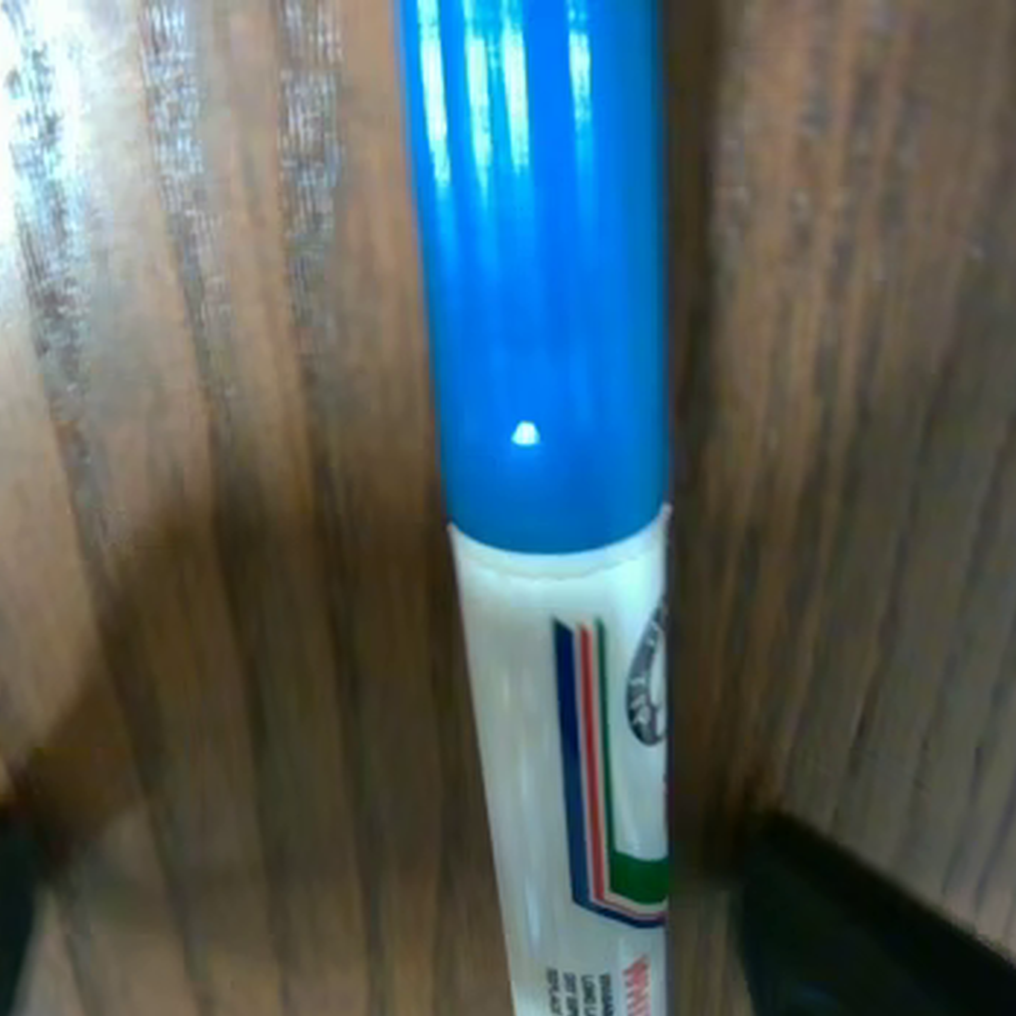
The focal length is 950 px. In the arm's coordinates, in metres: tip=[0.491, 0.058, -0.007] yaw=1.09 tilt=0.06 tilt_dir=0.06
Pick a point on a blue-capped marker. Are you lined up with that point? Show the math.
Blue-capped marker: at (529, 71)
Where the gripper would land: (368, 852)
Gap right in the image ≈ 0.008 m
Gap up in the image ≈ 0.073 m
Image right, in the arm's axes = (cos(yaw), sin(yaw)) = (cos(1.09), sin(1.09)) = (0.462, 0.887)
Image up, in the arm's axes = (-sin(yaw), cos(yaw)) = (-0.887, 0.462)
Move = gap right × image right + gap up × image up = 0.008 × (0.462, 0.887) + 0.073 × (-0.887, 0.462) = (-0.061, 0.041) m
Goal = tip + move = (0.491, 0.058) + (-0.061, 0.041) = (0.430, 0.099) m
Length of the move = √((-0.061)² + 0.041²) = 0.073 m
Lined up (within 0.02 m)? 0.073 ≥ 0.02, so no
